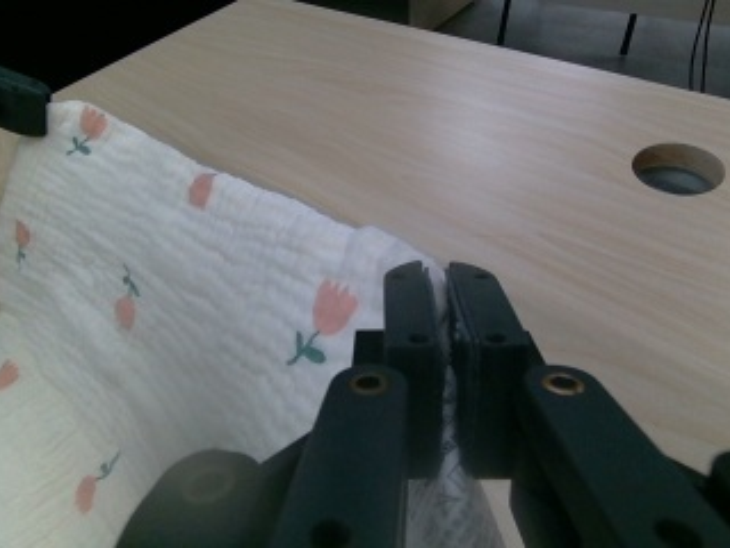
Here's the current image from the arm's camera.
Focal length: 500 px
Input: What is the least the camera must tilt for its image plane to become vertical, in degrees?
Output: 47
